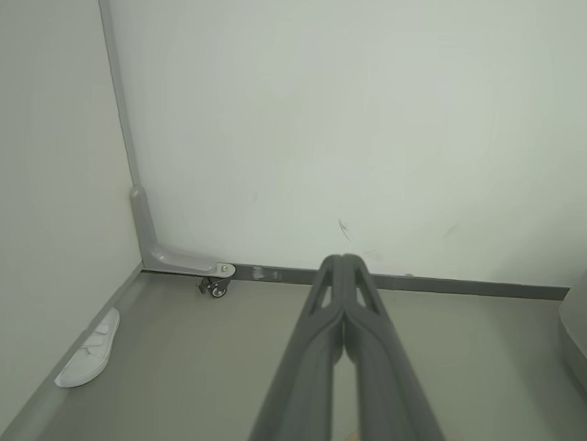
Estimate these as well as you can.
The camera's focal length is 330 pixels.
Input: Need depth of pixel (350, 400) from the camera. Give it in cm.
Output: Approximately 57.2 centimeters.
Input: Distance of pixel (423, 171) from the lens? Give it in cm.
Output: About 67.5 centimeters from the camera.
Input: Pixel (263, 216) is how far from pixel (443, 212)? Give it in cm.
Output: About 41.0 centimeters apart.
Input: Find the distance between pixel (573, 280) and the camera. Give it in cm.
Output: About 78.0 centimeters from the camera.
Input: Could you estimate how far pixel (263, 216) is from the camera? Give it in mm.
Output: Depth: 770 millimeters.
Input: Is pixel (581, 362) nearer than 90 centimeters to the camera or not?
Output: Yes
